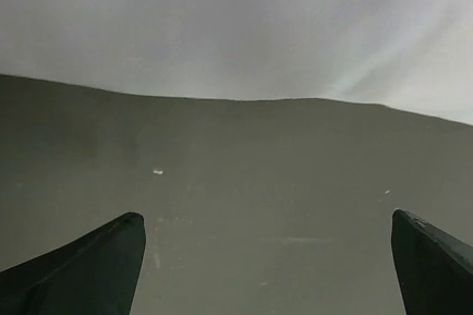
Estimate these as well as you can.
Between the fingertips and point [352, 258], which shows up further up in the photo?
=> the fingertips
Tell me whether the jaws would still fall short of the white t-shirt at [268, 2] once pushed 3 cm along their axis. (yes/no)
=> yes
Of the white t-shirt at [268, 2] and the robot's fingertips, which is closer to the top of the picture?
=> the white t-shirt at [268, 2]
